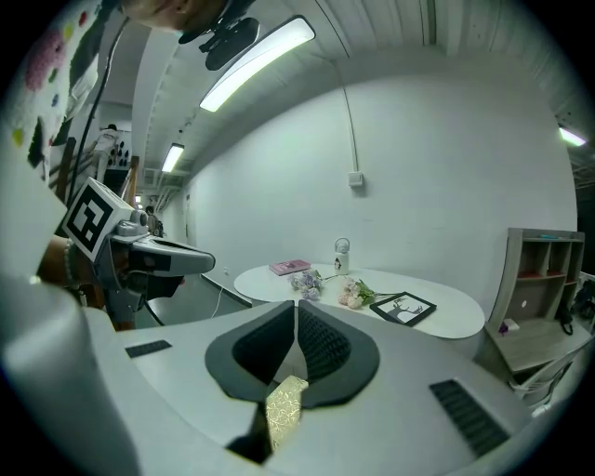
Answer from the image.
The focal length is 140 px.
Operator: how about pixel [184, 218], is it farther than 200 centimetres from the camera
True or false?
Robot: True.
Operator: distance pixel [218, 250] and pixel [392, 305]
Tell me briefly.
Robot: The straight-line distance between pixel [218, 250] and pixel [392, 305] is 226.6 centimetres.
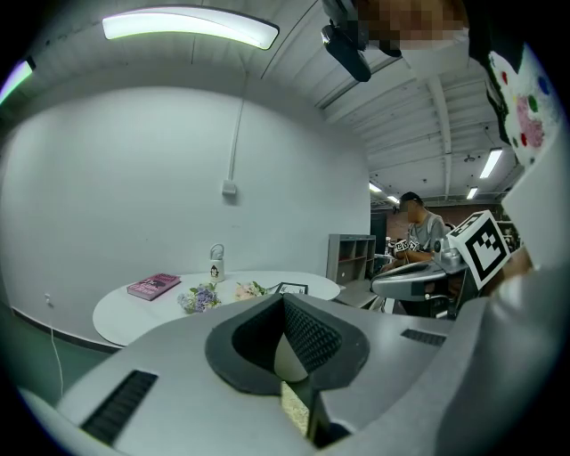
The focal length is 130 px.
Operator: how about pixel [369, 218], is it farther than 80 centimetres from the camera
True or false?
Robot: True.
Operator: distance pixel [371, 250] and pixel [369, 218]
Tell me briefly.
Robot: The straight-line distance between pixel [371, 250] and pixel [369, 218] is 46.1 centimetres.
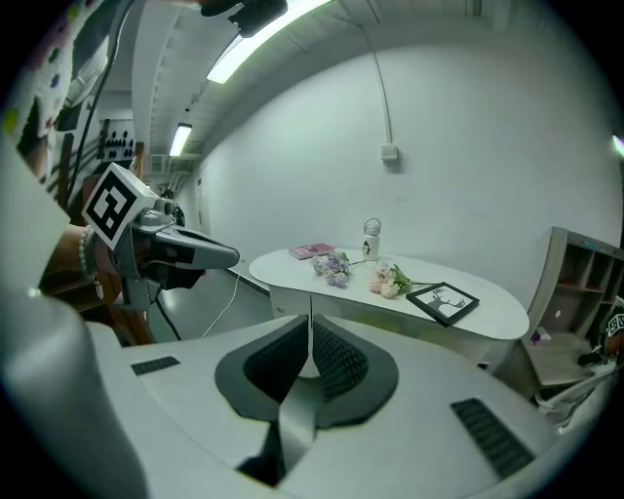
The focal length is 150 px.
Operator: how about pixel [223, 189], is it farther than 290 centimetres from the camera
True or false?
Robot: False.
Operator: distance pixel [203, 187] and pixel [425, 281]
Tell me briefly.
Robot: The straight-line distance between pixel [203, 187] and pixel [425, 281] is 385.1 centimetres.
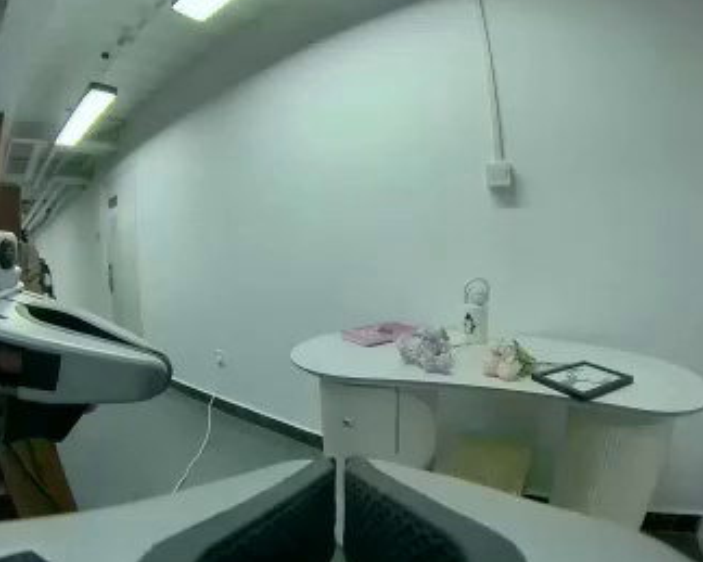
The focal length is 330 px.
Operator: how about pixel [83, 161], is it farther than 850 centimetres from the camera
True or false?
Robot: False.
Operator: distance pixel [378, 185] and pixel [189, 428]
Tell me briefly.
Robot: The straight-line distance between pixel [378, 185] and pixel [189, 428] is 197.4 centimetres.
